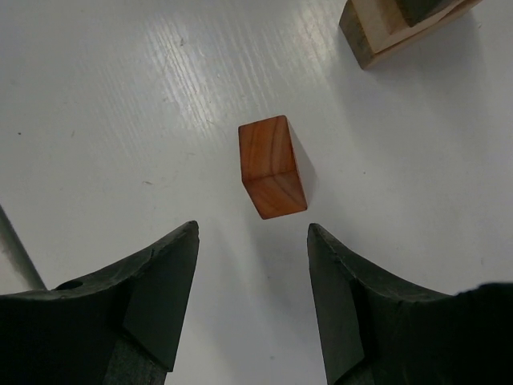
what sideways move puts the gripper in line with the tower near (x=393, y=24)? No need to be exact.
5 cm right
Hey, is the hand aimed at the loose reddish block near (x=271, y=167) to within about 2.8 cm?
yes
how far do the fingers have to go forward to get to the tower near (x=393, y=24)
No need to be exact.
around 4 cm
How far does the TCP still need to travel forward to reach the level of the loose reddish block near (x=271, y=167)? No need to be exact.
around 3 cm
